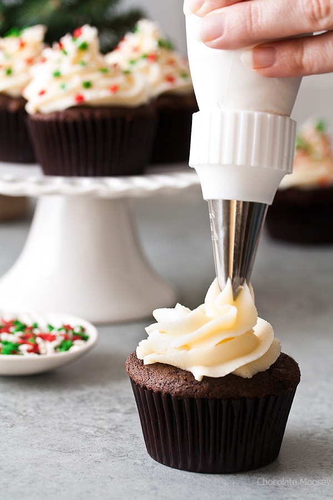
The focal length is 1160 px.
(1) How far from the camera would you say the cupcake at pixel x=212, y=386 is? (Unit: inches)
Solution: Looks like 18.5 inches.
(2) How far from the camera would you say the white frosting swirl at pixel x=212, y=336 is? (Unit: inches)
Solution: Looks like 18.7 inches.
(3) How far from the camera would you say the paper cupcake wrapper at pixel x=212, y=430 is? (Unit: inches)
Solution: Looks like 18.6 inches.
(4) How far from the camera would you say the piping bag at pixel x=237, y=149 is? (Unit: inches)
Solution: Looks like 17.7 inches.
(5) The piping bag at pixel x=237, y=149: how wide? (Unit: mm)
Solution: 40 millimetres, roughly.
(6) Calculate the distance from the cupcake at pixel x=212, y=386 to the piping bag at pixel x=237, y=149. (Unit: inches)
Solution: approx 3.8 inches
